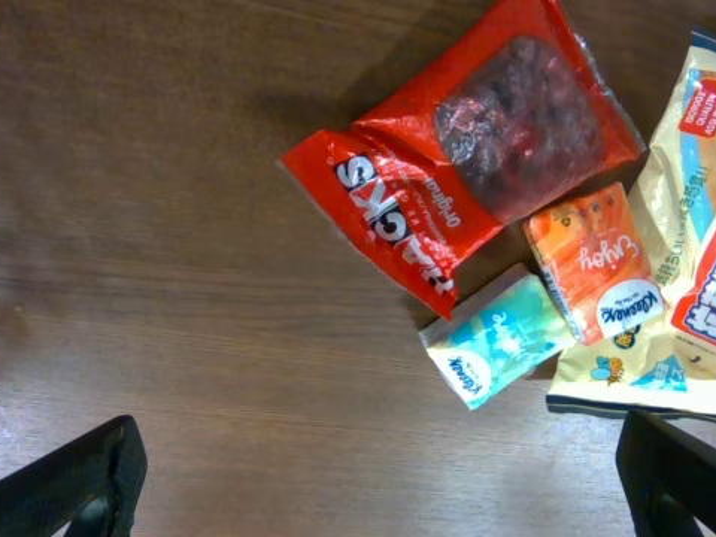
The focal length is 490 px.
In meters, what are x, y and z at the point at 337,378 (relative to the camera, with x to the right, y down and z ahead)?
(-0.012, 0.067, 0.299)

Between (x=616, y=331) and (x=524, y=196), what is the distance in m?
0.089

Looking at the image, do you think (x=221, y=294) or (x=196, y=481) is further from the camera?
(x=196, y=481)

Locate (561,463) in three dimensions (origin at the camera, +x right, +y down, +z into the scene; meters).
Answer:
(0.142, 0.136, 0.329)

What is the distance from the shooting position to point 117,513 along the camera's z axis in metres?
0.088

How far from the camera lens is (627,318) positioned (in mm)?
243

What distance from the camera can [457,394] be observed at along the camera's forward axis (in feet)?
1.007

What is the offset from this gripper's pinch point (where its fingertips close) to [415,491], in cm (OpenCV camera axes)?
(3.5, 11.8, 23.3)

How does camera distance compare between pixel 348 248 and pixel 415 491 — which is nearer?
pixel 348 248

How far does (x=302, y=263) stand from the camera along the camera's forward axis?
0.907 feet

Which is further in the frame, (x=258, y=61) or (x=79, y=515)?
(x=258, y=61)

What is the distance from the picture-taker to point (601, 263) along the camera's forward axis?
245 millimetres

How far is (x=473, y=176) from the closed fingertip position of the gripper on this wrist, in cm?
17.0

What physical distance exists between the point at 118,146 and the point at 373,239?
13.9cm

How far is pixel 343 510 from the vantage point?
0.328 meters

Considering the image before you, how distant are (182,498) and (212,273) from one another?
155 millimetres

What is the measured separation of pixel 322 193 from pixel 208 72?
0.279ft

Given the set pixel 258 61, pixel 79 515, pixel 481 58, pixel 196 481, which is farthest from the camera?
pixel 196 481

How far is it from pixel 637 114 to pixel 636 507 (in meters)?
0.243

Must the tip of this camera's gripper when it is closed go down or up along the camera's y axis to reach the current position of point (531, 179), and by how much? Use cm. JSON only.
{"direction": "up", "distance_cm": 7.7}

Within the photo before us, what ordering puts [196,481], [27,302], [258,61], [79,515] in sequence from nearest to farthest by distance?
1. [79,515]
2. [258,61]
3. [27,302]
4. [196,481]

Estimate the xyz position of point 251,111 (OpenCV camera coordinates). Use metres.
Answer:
(-0.054, -0.081, 0.252)

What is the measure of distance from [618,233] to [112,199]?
26.6 cm

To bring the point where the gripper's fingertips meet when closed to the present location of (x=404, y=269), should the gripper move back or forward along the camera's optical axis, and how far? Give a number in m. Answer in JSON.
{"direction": "forward", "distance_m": 0.155}

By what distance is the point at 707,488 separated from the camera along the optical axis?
6.7 cm

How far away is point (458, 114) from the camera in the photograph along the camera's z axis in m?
0.229

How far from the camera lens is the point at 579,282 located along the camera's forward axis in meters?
0.250
